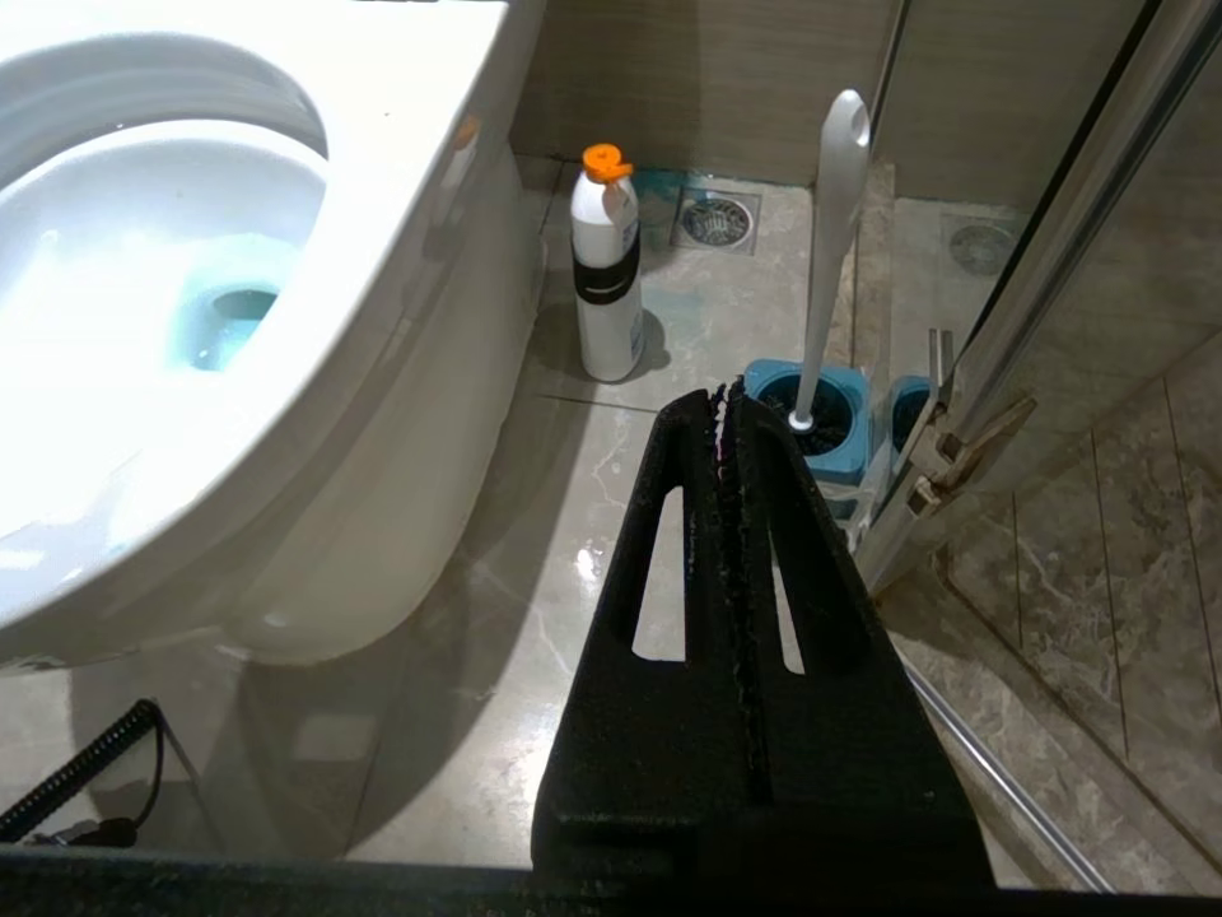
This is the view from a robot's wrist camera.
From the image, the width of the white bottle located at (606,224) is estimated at 5.7 centimetres.
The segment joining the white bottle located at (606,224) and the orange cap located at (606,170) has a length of 5.3 centimetres.
